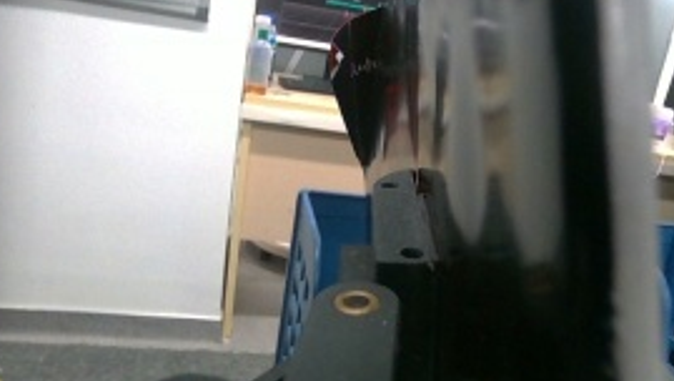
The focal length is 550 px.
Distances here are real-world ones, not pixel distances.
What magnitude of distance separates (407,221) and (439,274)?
0.046 ft

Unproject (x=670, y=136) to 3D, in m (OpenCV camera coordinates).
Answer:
(1.269, -0.205, 1.973)

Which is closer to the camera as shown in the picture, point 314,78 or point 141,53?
point 141,53

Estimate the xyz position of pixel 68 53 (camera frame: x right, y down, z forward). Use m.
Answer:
(-0.645, -0.331, 1.353)

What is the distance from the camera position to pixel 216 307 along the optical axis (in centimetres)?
163.1

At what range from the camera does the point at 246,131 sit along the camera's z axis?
148.2cm

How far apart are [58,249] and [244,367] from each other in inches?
23.46

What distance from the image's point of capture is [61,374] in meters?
1.435

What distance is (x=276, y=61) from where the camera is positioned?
79.03 inches

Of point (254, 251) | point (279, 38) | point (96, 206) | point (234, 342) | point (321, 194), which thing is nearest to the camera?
point (321, 194)

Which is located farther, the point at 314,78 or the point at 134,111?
the point at 314,78

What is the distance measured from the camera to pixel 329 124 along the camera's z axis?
147.1 centimetres

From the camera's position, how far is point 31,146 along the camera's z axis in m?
1.411

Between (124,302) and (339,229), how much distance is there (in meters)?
1.458

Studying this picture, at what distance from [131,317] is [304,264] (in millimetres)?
1496

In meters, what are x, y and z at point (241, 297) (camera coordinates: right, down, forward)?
(-0.327, 0.370, 1.922)

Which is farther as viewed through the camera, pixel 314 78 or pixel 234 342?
pixel 314 78

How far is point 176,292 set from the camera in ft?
5.243

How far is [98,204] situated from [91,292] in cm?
26.4

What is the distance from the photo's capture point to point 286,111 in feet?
4.775

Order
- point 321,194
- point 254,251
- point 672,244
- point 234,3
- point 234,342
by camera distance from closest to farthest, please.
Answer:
point 321,194 → point 672,244 → point 234,3 → point 234,342 → point 254,251

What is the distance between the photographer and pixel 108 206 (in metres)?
1.488

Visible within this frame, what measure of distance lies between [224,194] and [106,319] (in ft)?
1.634
